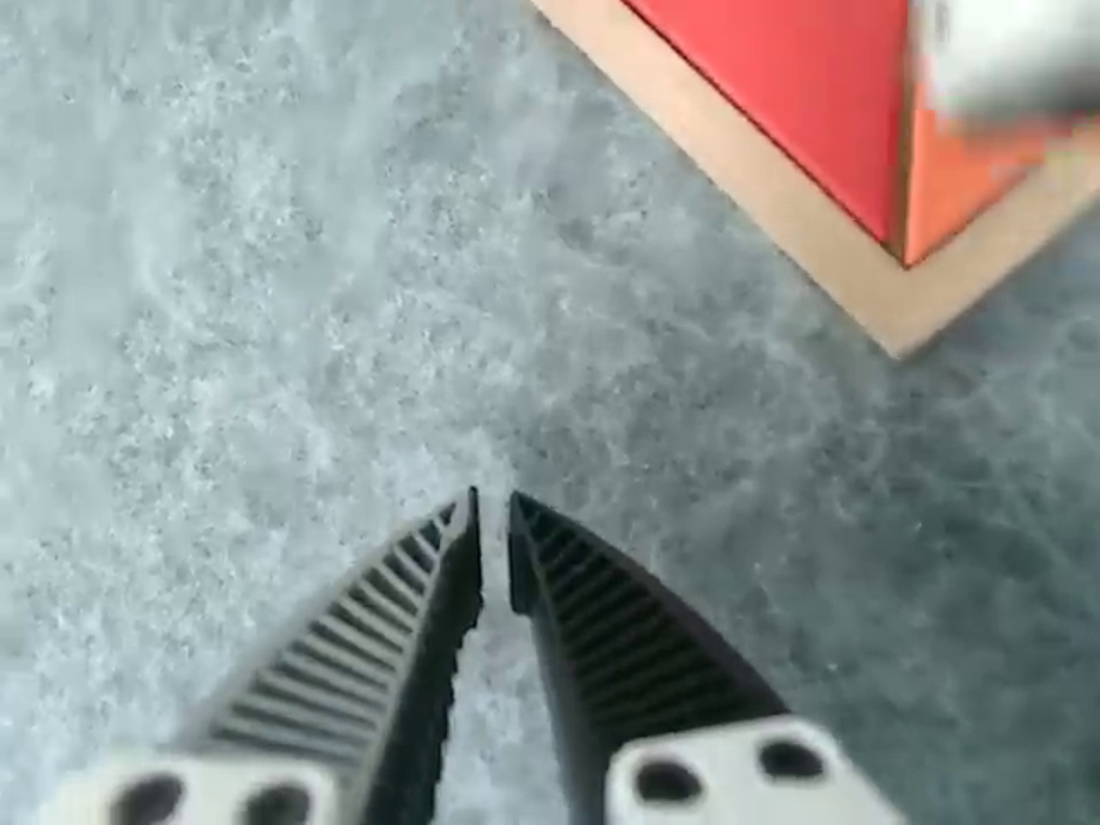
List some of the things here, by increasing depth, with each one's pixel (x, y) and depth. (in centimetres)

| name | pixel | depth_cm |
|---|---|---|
| white plastic part | [777, 770] | 7.2 |
| red puzzle piece | [824, 78] | 11.1 |

